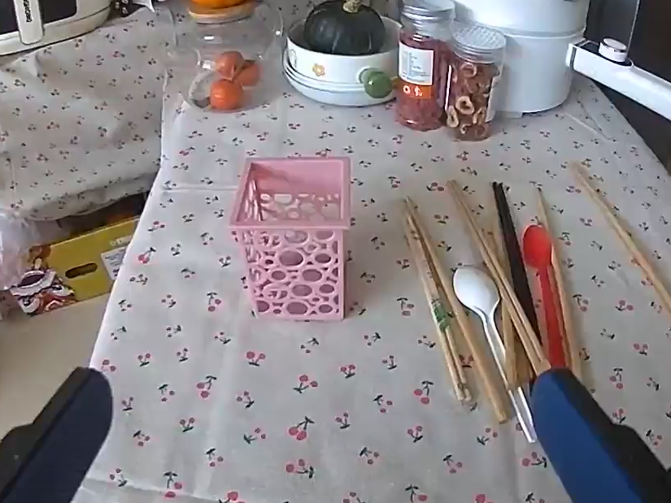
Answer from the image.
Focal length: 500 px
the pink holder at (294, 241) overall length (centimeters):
11.9
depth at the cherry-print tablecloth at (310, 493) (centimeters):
27.2
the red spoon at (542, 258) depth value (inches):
15.8
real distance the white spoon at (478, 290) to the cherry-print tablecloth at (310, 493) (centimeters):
19.5
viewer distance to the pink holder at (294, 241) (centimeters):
31.9
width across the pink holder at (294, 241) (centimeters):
7.2
